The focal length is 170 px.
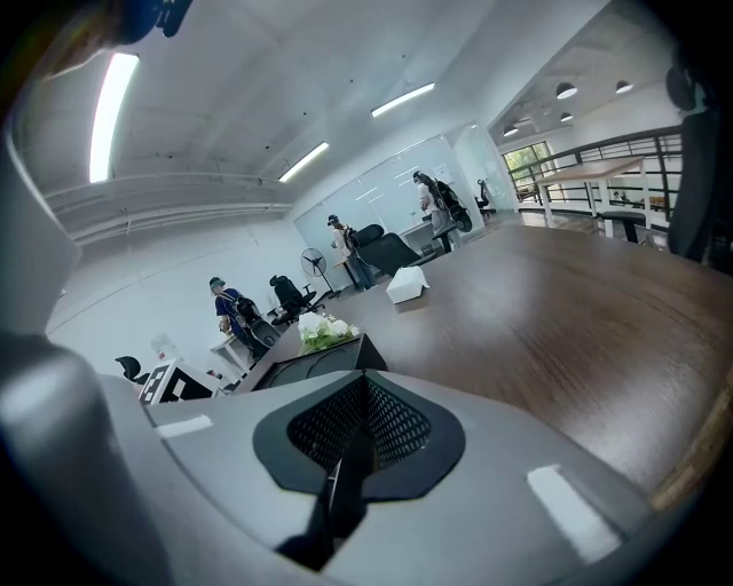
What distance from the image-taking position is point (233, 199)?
2.74 m

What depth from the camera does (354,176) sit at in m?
3.64

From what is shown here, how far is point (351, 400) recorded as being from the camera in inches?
3.52

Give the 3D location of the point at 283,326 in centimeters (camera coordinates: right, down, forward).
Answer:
(-165.6, 78.8, 316.6)

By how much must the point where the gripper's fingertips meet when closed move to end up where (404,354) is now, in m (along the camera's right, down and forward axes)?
(0.076, 0.073, 0.200)

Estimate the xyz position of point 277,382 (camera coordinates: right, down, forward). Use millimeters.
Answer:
(-172, 184, 285)

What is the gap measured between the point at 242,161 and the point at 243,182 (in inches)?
23.44

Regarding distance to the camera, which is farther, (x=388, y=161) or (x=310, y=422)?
(x=388, y=161)

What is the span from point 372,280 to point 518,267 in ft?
9.91

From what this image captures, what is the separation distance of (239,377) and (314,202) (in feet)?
13.48

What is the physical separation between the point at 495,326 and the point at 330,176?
4.60 m

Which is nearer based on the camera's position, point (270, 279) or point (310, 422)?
point (310, 422)

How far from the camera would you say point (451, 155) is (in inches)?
118.88

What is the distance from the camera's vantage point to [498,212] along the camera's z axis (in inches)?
146.94

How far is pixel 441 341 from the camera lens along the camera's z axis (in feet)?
0.94

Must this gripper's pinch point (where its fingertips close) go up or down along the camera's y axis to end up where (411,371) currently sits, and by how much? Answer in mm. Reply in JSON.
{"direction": "down", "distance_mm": 85}

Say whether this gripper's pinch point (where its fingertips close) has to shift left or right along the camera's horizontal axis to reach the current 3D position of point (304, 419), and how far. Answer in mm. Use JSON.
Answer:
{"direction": "left", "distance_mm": 19}

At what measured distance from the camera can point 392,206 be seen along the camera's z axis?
365.0 centimetres

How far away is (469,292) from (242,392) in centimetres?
74.2

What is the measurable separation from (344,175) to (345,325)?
167.26 inches

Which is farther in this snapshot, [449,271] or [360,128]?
[360,128]

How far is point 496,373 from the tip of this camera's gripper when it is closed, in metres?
0.19

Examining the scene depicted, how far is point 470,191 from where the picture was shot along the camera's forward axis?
3.18 meters

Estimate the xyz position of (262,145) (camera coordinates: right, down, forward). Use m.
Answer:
(-2.160, -2.907, 2.654)

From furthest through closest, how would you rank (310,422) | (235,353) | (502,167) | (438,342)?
(502,167)
(235,353)
(438,342)
(310,422)

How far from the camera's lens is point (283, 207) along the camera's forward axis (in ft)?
13.36

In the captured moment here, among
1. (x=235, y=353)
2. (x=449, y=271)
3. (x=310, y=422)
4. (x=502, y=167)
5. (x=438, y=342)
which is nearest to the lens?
(x=310, y=422)
